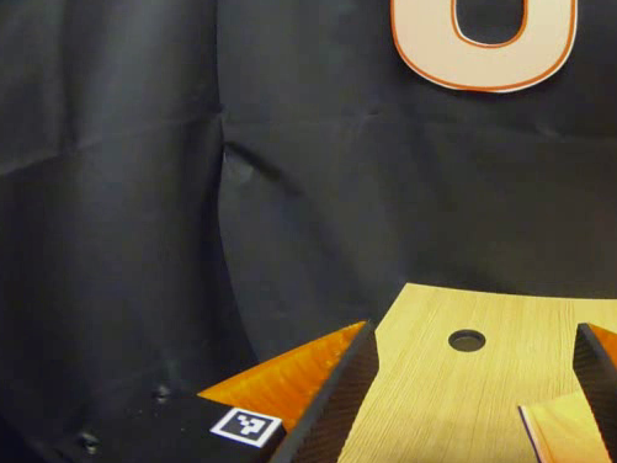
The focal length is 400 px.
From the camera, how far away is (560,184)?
0.494 m

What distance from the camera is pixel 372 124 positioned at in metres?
0.644

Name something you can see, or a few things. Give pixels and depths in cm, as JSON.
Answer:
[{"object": "black cloth wall", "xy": [551, 202], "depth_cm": 52.0}]

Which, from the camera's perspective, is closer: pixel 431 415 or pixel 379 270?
pixel 431 415

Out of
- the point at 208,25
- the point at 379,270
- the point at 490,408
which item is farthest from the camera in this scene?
the point at 379,270

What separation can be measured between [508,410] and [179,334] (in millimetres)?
519

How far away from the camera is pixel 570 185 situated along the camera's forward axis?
48.4cm

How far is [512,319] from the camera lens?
58.4 cm

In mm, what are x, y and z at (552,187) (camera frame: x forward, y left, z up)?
(505, -362, 68)

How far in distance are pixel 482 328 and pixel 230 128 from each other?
1.851 feet

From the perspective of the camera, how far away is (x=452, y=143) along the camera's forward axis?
572 mm

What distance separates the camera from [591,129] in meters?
0.420

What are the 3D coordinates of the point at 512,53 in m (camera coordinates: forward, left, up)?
(0.434, -0.266, 0.279)

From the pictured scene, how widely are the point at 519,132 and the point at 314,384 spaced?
52.8cm

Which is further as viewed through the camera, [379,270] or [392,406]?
[379,270]

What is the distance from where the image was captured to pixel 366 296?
773mm

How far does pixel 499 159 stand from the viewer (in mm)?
536

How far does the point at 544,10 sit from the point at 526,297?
55.4 cm
